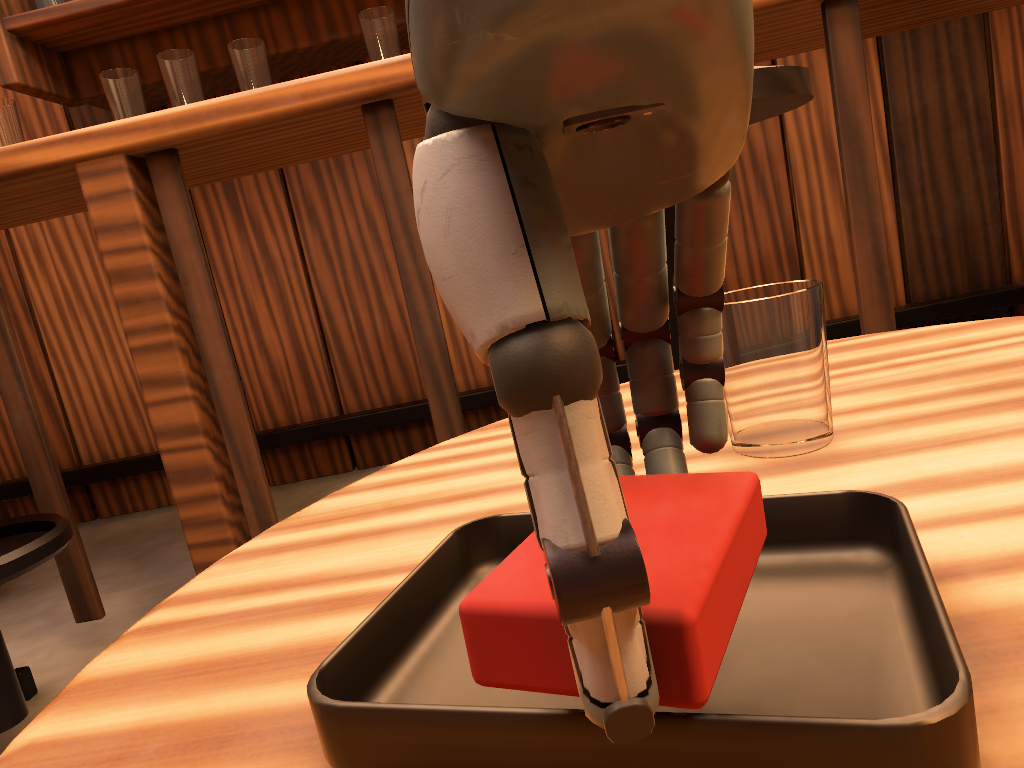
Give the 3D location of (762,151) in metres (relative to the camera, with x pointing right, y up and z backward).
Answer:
(0.796, 0.739, -2.406)

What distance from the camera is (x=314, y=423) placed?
2.57 metres

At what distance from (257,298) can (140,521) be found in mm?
868

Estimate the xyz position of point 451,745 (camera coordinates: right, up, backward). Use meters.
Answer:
(-0.016, -0.097, -0.202)

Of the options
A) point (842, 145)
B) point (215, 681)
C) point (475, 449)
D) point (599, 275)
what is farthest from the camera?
point (842, 145)

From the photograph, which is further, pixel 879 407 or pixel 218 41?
pixel 218 41

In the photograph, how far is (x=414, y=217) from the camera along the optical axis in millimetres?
1434

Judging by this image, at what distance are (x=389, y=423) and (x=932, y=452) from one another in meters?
2.26

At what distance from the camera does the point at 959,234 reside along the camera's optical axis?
2.43m

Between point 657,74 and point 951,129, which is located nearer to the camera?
point 657,74

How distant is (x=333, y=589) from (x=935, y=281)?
8.495 feet

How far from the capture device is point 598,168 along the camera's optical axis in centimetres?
18.1

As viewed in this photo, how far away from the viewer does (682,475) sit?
231 mm

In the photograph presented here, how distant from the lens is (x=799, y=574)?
28.3 centimetres

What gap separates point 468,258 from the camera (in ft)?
0.47

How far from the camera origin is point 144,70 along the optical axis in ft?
6.99

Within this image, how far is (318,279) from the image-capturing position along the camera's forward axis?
253.4cm

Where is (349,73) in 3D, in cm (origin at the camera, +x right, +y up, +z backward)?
(-28.9, 55.3, -134.8)

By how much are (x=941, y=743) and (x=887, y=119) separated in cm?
265.2

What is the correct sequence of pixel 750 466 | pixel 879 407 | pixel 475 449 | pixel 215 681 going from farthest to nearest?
pixel 475 449, pixel 879 407, pixel 750 466, pixel 215 681

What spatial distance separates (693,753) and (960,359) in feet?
1.56

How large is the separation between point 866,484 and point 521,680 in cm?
25.5

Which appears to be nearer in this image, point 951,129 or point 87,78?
point 87,78
